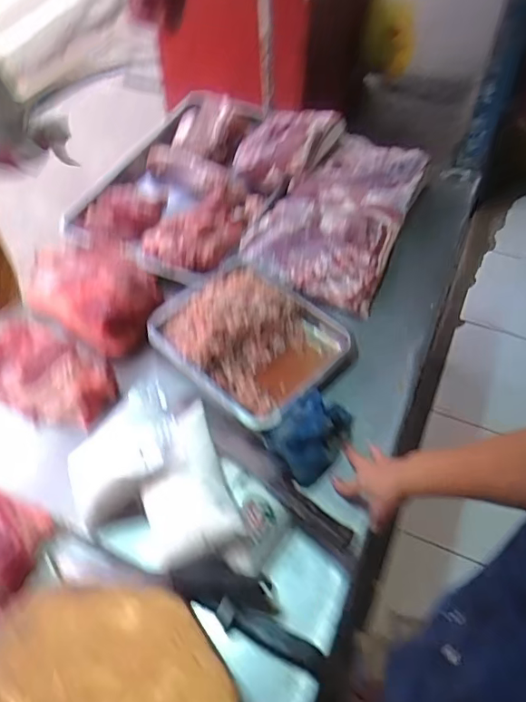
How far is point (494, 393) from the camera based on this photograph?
5.392 ft

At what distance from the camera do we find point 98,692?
0.561 metres

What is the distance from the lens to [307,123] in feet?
3.997

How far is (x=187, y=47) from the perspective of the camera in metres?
1.016

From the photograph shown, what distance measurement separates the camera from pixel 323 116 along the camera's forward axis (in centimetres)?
119.2

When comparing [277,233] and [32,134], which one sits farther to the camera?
[277,233]

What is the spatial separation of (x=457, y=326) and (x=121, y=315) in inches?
50.99

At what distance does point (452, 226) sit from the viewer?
1.156 meters

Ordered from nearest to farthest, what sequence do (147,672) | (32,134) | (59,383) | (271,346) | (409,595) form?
(147,672) < (32,134) < (59,383) < (271,346) < (409,595)

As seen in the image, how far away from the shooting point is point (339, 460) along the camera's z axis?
2.645ft

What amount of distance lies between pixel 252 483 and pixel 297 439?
4.13 inches

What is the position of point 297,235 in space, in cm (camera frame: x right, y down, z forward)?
(7.1, -23.5, 105.8)

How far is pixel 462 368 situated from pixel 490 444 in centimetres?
125.0

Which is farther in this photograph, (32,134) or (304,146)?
(304,146)

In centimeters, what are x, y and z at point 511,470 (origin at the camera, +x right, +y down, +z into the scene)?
(24.4, 11.7, 51.1)

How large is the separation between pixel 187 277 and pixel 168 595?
57.5 centimetres

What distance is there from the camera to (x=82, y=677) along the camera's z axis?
571 millimetres

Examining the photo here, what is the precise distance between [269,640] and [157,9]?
0.958 meters

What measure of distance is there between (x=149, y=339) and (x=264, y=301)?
8.50 inches

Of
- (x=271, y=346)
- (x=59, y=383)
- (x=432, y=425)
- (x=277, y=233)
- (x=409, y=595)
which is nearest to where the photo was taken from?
(x=59, y=383)

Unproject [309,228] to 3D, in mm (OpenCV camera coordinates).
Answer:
(96, -253, 1076)

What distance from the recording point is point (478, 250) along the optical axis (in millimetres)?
2033

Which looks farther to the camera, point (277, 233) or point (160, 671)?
point (277, 233)
